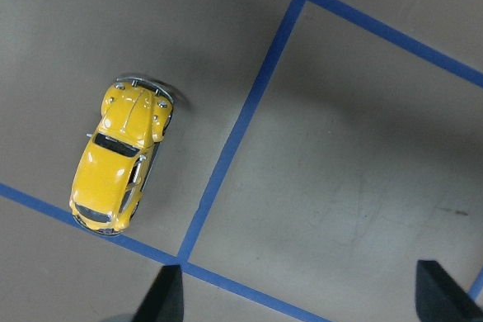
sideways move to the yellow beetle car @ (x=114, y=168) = Left 11.8 centimetres
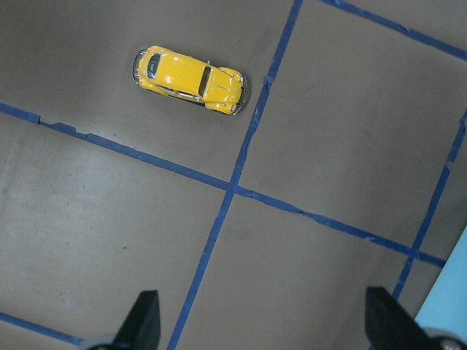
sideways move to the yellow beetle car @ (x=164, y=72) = Left 8.6 centimetres
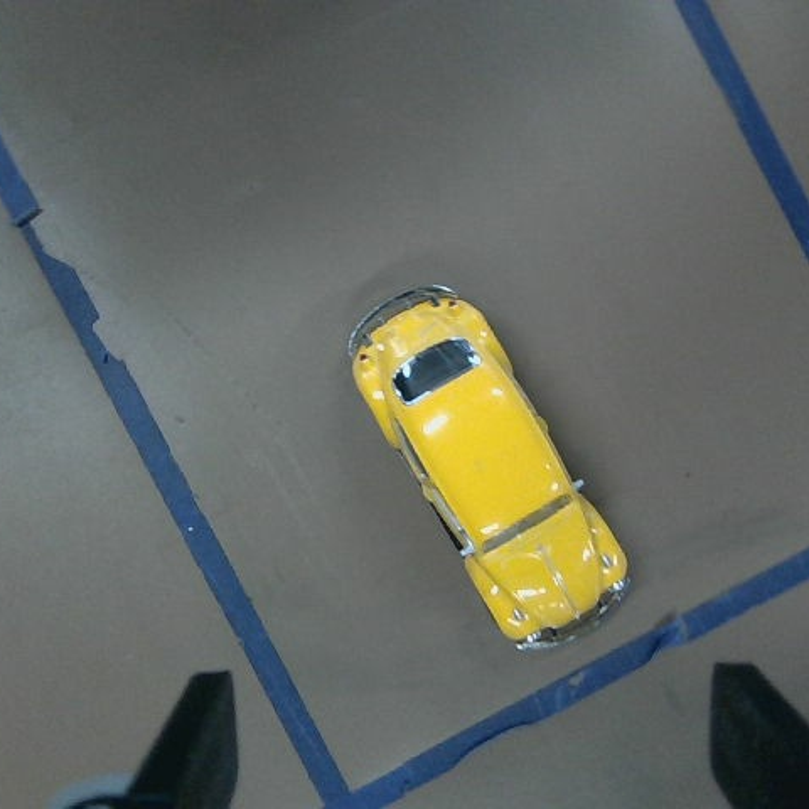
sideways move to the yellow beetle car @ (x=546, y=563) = Right 3.1 centimetres
